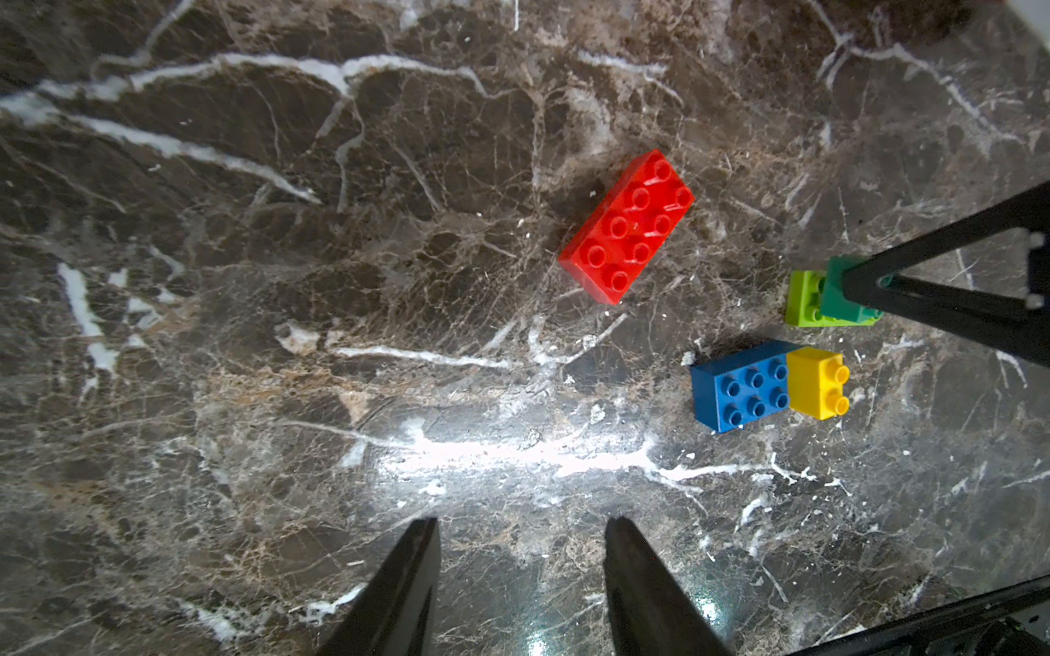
Between the red brick seen at x=625, y=227 and the blue brick seen at x=739, y=386, the one that lies farther from the camera is the blue brick.
In the real world, the longest dimension of the tiny yellow brick seen at x=817, y=381 is about 1.4 inches.
A straight line from the blue brick seen at x=739, y=386 to the tiny dark-green brick seen at x=834, y=290 would be 2.9 inches long.
